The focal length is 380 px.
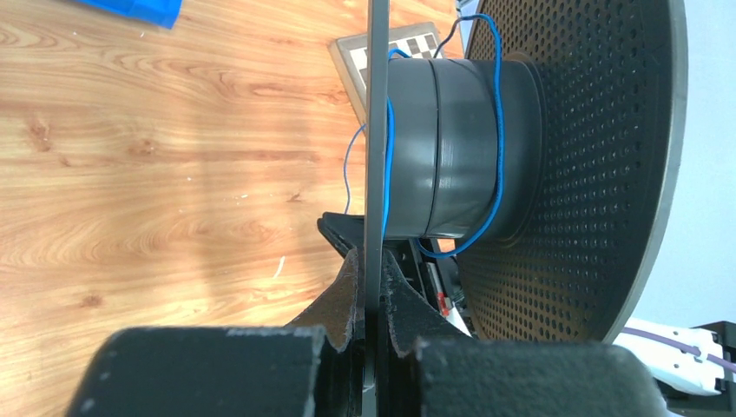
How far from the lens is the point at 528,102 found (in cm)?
14.3

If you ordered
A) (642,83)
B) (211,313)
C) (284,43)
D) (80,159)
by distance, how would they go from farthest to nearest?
(284,43)
(211,313)
(80,159)
(642,83)

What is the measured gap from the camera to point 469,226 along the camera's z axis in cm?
16.0

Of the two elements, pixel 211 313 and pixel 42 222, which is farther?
pixel 211 313

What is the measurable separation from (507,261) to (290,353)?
14.3 cm

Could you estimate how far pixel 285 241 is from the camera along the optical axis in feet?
1.723

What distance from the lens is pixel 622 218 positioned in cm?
9.8

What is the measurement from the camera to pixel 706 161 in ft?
2.122

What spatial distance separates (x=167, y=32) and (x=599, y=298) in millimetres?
529

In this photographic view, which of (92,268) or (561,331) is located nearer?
(561,331)

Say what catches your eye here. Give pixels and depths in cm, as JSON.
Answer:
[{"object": "black spool", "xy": [599, 174], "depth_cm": 10.7}]

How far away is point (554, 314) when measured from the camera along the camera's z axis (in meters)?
0.125

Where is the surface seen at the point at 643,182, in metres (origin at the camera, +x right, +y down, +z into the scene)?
(0.066, -0.007, 0.091)

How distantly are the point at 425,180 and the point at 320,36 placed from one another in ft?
1.798

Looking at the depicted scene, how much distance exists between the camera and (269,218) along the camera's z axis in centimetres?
51.3

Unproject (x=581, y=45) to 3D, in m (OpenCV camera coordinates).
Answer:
(0.064, -0.052, 0.116)

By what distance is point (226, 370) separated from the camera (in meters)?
0.033
